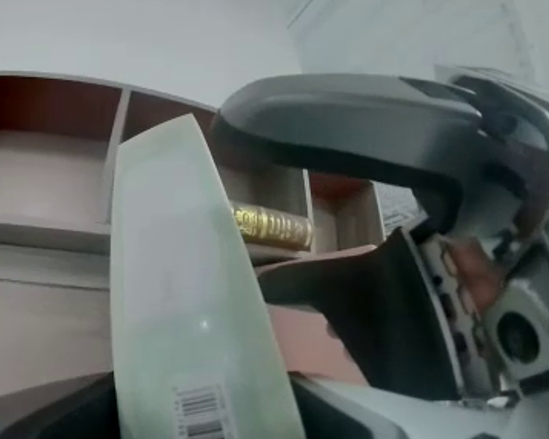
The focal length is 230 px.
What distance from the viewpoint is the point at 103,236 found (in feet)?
0.66

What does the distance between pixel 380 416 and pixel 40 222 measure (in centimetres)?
28.9

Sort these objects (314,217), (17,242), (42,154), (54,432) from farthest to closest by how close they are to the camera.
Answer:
(314,217), (42,154), (17,242), (54,432)

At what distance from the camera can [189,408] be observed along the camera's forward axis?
0.228ft

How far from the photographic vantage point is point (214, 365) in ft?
0.27

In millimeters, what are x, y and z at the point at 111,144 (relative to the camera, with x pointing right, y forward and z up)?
(-183, 228, 98)

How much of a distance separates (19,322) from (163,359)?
323mm

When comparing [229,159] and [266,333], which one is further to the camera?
[229,159]

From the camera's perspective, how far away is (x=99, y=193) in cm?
31.1

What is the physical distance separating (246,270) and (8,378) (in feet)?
1.29

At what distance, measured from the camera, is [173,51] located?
0.52 m

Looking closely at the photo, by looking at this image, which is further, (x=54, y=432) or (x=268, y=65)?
(x=268, y=65)

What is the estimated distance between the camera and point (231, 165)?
0.49 meters

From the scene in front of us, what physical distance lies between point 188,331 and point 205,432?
0.04 m

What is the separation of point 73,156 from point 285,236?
37.2 cm

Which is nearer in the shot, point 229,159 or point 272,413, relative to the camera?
point 272,413

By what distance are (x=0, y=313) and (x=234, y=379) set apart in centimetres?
36.9

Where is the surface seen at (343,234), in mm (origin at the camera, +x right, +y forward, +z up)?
(184, 636, -38)

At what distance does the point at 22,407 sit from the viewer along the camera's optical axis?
0.03 m

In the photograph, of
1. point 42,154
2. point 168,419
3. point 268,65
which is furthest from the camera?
point 268,65

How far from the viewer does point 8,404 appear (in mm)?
26

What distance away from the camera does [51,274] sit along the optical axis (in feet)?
0.72

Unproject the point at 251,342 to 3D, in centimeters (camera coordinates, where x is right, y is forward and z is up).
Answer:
(-0.8, 8.9, -5.1)
